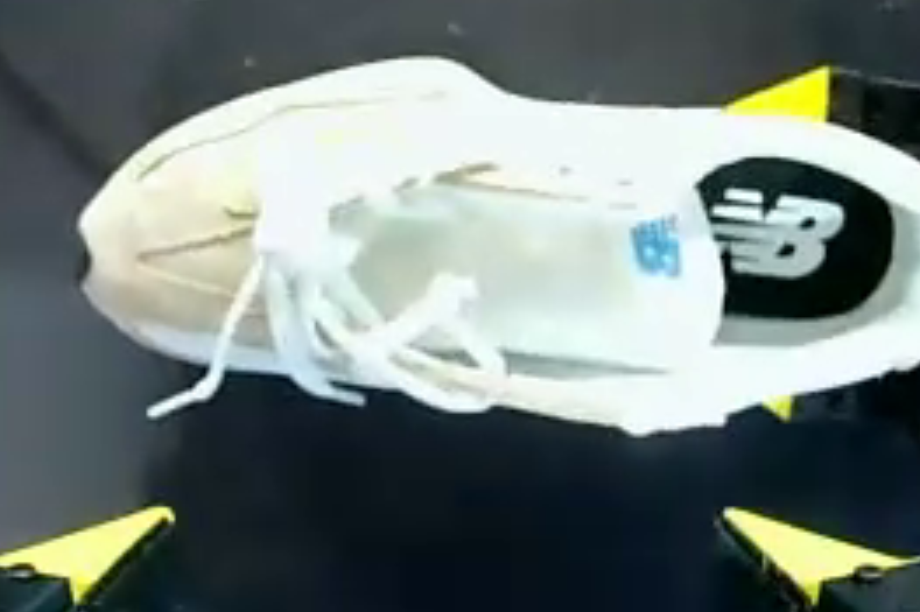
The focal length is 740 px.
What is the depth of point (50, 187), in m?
0.284
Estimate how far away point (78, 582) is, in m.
0.076
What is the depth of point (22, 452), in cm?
29.8
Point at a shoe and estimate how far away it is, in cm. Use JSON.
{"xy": [449, 243], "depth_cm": 19.5}
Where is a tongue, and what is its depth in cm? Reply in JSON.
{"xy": [589, 281], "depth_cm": 19.5}
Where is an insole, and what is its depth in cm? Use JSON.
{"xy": [809, 243], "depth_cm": 23.4}
